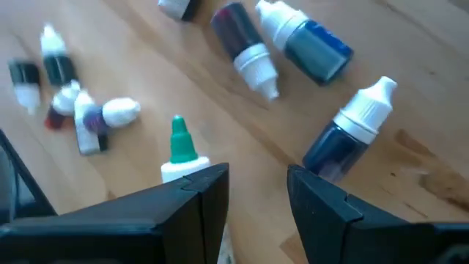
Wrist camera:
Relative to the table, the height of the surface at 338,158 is 1.6 cm.
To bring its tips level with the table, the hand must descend 2.1 cm.
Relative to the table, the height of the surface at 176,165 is 2.5 cm.
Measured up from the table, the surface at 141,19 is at 0.0 cm.
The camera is 11.9 cm above the table.
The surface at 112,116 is 1.6 cm above the table.
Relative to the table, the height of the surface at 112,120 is 1.5 cm.
